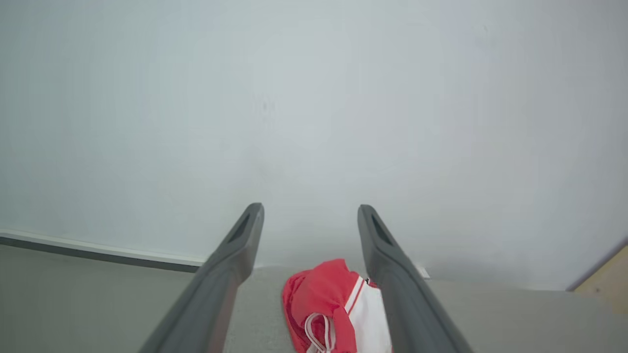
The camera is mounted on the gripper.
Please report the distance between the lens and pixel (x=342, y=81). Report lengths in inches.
16.6 in
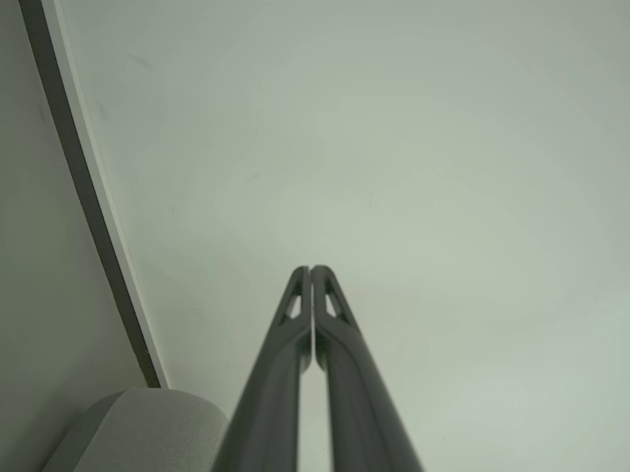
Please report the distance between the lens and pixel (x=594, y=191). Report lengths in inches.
25.5 in
